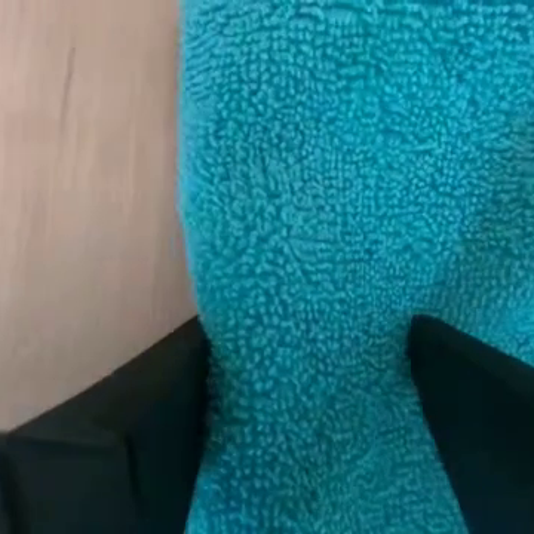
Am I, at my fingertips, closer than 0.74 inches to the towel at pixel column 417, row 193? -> No.
